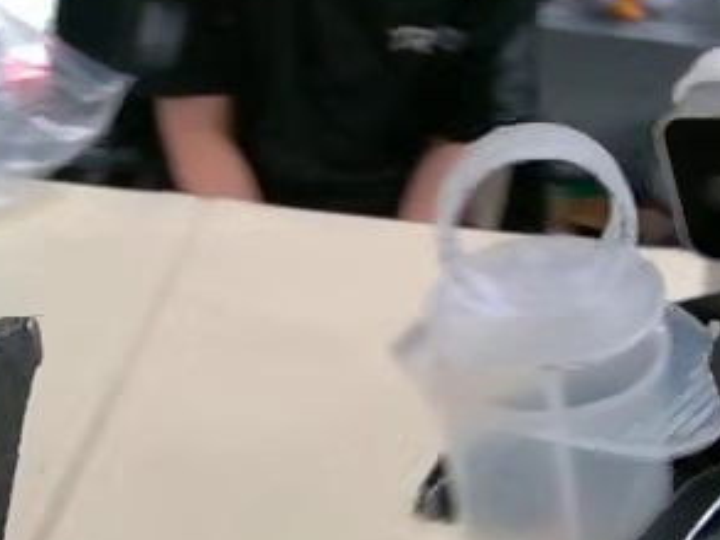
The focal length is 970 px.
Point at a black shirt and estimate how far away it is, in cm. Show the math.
Position in the image: (360, 50)
Edge pixels: (146, 3), (534, 25)
Size in the image = sqrt((534 - 146)**2 + (25 - 3)**2) = 389 px
Actual size ~ 37.8 cm
Depth = focal length * actual size / size in the image = 970 * 37.8 / 389 = 94.3 cm
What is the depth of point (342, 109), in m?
0.955
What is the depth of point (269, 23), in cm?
93.2
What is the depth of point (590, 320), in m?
0.133
